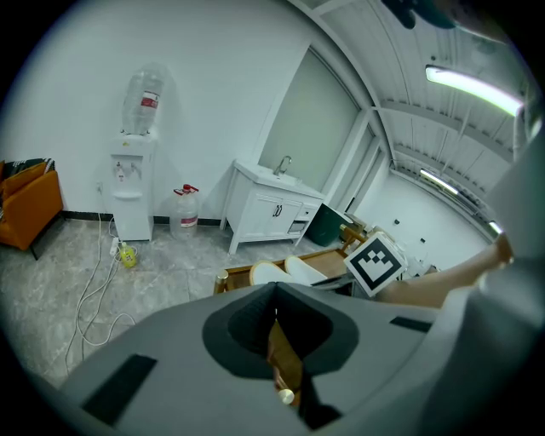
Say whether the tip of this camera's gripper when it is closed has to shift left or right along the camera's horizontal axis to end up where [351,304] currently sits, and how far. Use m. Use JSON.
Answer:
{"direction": "right", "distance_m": 0.037}

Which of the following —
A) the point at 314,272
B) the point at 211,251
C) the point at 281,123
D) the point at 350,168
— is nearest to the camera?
the point at 314,272

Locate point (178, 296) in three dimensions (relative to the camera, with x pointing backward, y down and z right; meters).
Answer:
(-0.670, 0.527, -0.629)

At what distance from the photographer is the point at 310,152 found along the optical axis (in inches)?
66.59

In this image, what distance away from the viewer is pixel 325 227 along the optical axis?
1.881 m

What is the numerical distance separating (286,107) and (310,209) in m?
1.205

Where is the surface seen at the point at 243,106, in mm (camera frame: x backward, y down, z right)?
(-945, -1031, -258)

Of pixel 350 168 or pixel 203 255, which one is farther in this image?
pixel 350 168

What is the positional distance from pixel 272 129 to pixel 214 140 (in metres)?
0.649

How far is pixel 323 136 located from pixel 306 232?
1540mm

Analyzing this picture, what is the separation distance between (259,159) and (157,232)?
1.334m

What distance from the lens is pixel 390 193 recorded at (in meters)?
3.242

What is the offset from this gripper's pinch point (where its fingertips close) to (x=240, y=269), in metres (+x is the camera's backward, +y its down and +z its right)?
(-0.206, 0.079, -0.090)

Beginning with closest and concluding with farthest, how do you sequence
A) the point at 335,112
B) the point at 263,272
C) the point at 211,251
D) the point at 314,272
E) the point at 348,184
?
the point at 263,272, the point at 314,272, the point at 211,251, the point at 335,112, the point at 348,184

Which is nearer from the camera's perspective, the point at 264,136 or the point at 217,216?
the point at 264,136

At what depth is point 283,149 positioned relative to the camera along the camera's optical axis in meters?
1.465

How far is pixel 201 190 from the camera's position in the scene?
3.899 feet

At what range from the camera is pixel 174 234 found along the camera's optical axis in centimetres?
105.4

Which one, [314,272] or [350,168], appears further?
[350,168]

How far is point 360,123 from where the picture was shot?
67.90 inches

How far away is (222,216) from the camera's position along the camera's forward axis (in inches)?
55.91

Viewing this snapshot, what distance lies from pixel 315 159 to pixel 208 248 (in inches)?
73.94

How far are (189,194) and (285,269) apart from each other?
3.449 ft

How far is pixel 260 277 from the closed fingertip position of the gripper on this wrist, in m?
0.176

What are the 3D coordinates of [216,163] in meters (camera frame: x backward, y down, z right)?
(-1.127, -0.529, -0.533)

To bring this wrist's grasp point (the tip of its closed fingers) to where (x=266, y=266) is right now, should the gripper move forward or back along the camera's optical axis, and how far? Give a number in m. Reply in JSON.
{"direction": "forward", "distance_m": 0.186}

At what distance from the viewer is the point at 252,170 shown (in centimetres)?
97.9
